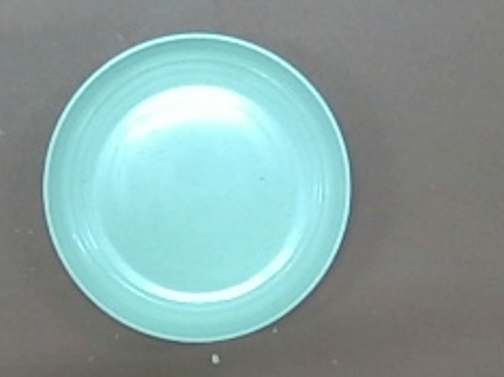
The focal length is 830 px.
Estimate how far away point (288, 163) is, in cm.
54.9
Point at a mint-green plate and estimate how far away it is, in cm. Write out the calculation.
Position in the image: (198, 163)
Edges: (196, 35), (196, 341)
Apparent span = 341 - 35 = 306 px
Real span: about 19.9 cm
Distance from the camera = focal length * real span / apparent span = 830 * 19.9 / 306 = 54.0 cm
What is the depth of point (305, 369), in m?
0.58
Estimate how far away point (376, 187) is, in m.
0.56
